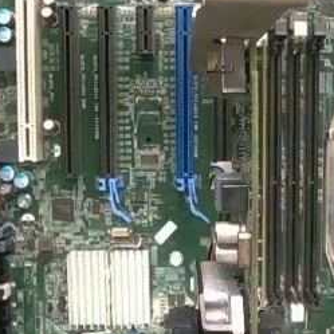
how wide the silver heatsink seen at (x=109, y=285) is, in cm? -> 4.4
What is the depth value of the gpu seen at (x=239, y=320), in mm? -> 135
